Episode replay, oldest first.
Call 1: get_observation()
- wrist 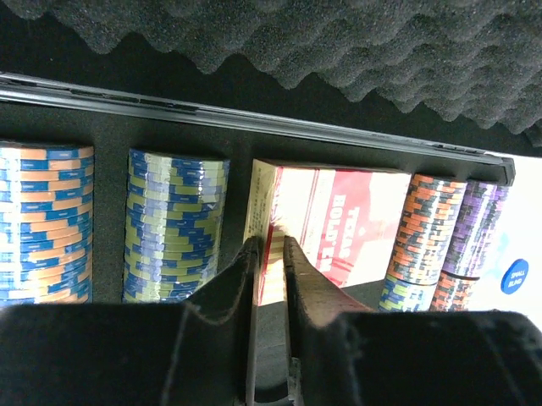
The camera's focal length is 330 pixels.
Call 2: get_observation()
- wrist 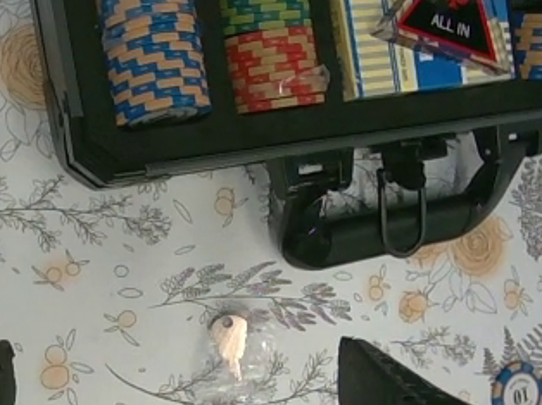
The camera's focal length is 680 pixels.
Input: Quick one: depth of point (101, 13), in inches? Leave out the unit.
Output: 10.1
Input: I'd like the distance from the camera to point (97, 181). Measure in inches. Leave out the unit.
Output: 10.4
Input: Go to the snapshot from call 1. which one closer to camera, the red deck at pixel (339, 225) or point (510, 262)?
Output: red deck at pixel (339, 225)
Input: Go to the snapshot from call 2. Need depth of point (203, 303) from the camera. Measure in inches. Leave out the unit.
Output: 12.9
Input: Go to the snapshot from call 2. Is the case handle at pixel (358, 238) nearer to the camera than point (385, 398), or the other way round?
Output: point (385, 398)
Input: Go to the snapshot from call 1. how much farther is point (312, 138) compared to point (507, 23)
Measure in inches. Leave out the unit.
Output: 2.9
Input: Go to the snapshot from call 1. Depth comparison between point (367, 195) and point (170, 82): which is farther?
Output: point (367, 195)
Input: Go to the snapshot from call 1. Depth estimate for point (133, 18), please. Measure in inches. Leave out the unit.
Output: 3.7
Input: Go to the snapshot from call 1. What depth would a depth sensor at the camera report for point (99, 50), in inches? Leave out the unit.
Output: 4.1
